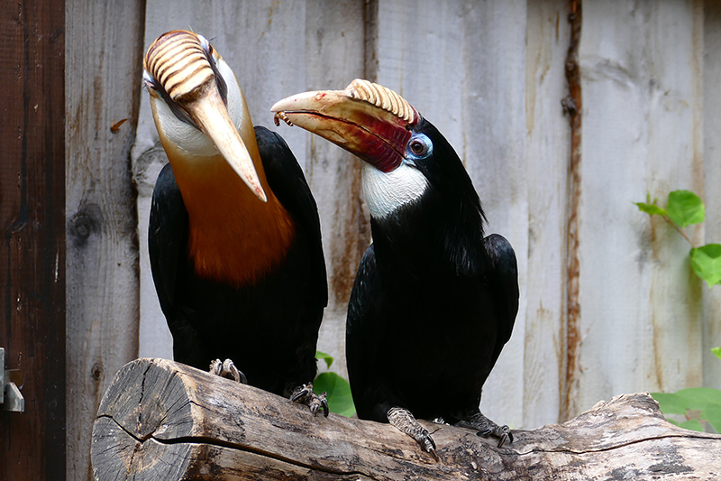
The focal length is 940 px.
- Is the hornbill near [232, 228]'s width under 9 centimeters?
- no
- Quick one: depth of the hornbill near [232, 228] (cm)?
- Approximately 110.0 centimeters.
